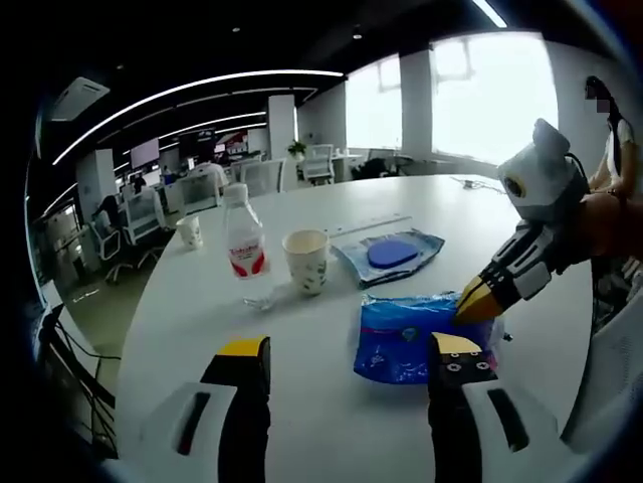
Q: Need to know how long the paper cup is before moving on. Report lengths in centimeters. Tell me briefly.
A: 9.9 cm.
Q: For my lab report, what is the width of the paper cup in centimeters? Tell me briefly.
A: 5.6 cm or so.
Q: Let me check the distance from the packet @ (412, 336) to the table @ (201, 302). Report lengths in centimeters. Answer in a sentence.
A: I'd say 32.8 cm.
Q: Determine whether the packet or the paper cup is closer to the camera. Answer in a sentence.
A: The packet is closer.
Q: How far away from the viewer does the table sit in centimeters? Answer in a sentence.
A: It's roughly 29.6 cm from the lens.
